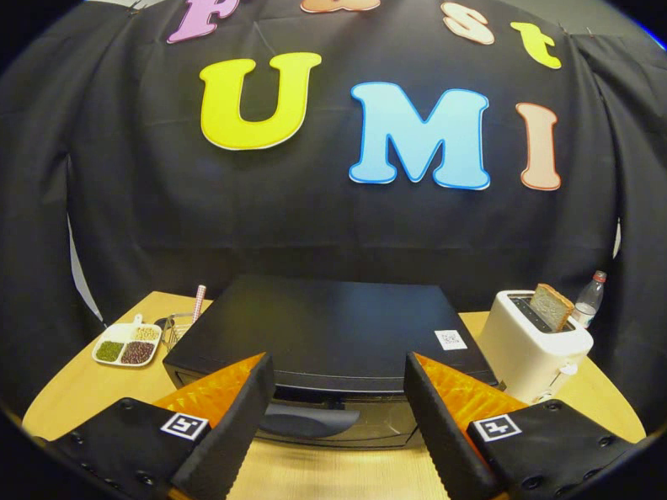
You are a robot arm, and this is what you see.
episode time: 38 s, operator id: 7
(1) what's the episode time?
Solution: The episode time is 38 s.
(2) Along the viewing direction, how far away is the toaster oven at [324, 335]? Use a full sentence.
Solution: Seen from the camera, the toaster oven at [324, 335] lies at a depth of 274 mm.
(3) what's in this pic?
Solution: A gripper with orange fingers faces a black oven on a wooden table, with a white toaster on one side and a divided dish on the other.
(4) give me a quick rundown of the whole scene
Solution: A black oven-like appliance sits on a light wooden table, with a divided white dish to its left and a white toaster and a bottle to its right. Behind it hangs a black curtain with big colorful letters on it. The two gripper fingers reach in from the bottom of the frame.
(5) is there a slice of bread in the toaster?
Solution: Yes, a slice of bread is sticking out of the toaster.
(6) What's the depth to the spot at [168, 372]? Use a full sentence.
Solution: The estimated depth of the spot at [168, 372] from the camera is 202 mm.
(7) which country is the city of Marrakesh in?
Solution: Morocco
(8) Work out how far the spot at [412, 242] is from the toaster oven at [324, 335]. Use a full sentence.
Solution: The segment joining the spot at [412, 242] and the toaster oven at [324, 335] has a length of 423 mm.
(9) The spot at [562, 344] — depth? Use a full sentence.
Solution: The spot at [562, 344] lies at roughly 255 mm from the camera.
